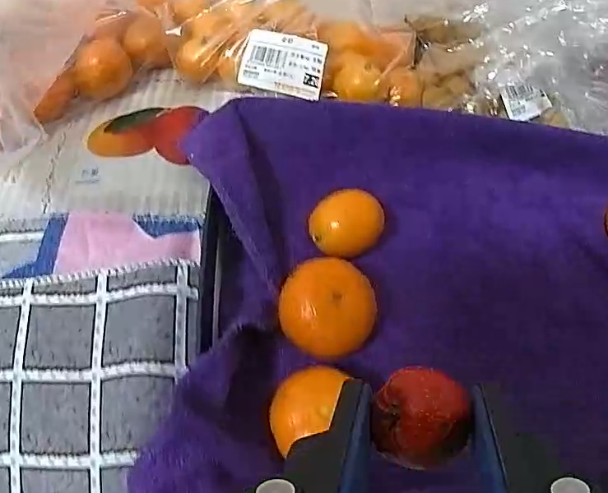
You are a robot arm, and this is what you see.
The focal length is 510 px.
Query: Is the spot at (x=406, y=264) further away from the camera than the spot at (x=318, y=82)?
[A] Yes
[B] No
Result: B
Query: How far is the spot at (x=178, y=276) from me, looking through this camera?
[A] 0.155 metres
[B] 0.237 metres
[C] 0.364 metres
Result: B
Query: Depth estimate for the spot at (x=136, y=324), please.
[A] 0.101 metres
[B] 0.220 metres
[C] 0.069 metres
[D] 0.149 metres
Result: B
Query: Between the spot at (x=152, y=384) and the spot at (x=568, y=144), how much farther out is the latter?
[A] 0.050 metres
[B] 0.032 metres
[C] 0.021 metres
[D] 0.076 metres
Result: D
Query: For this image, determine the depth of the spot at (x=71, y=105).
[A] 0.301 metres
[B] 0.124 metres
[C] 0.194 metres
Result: A
